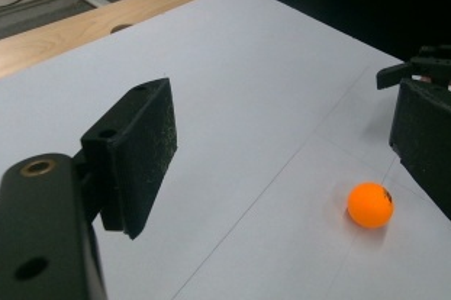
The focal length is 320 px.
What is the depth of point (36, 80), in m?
0.345
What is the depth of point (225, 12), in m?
0.528
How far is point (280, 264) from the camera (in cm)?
25.7
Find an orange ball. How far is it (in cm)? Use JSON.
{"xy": [369, 200], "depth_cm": 27.2}
